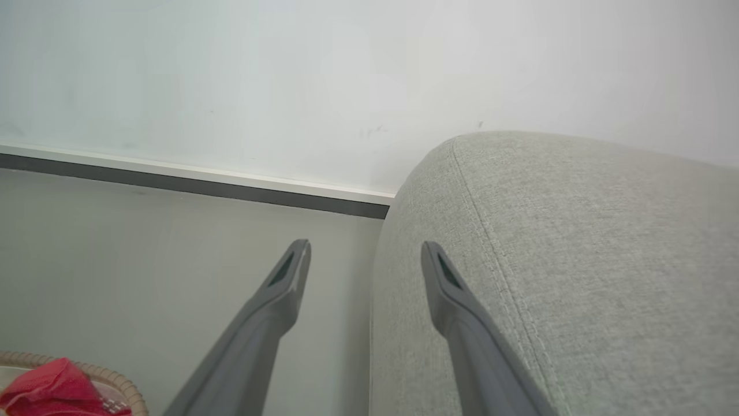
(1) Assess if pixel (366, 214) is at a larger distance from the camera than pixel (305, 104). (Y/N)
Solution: Y
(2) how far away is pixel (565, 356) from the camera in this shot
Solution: ~11.8 cm
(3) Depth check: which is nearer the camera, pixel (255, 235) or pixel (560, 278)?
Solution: Pixel (560, 278)
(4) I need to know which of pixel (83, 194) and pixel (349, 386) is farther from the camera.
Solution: Pixel (83, 194)
